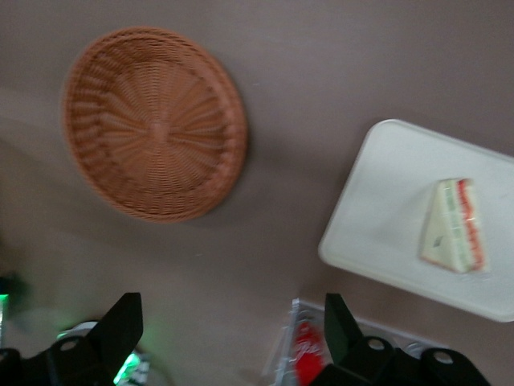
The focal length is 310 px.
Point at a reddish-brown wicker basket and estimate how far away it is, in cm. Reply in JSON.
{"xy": [156, 124], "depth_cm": 51.1}
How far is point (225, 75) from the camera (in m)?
0.432
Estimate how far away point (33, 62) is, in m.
0.517
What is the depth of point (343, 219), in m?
0.536
